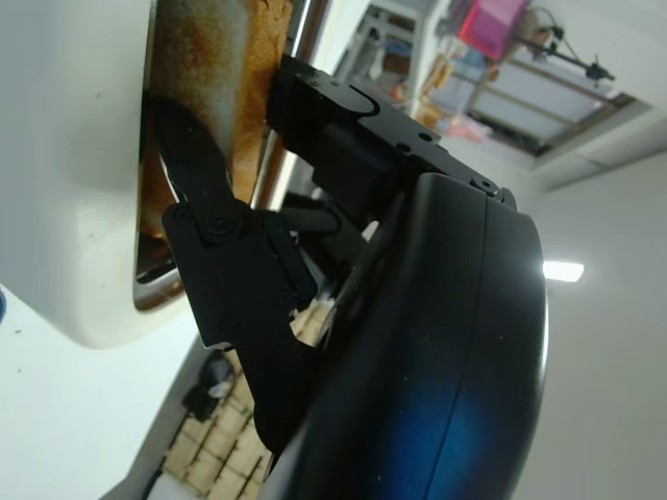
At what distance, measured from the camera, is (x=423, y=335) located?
2.23 inches

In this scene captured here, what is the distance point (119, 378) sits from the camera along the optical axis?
16.95 inches

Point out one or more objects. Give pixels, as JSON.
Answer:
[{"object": "toast", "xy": [224, 94]}]

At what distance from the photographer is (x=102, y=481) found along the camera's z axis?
0.558m

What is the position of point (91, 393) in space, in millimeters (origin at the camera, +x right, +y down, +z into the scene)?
(-289, 182, 384)

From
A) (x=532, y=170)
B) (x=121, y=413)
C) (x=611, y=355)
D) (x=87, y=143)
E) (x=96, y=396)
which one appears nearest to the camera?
(x=87, y=143)

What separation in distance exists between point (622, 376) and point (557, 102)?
2.557 metres

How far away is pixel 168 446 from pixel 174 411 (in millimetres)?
537

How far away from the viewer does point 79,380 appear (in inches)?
13.80

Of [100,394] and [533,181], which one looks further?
[533,181]

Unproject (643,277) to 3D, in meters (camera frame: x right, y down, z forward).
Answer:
(2.550, 0.254, 2.455)

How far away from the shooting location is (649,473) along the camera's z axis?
1.725 meters

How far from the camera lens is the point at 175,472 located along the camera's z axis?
319.3 cm

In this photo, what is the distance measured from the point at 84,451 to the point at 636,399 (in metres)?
2.993

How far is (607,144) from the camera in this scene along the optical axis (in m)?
3.070

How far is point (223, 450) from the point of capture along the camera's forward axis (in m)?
3.186

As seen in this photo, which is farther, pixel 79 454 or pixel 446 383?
pixel 79 454

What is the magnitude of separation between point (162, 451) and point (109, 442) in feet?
11.346
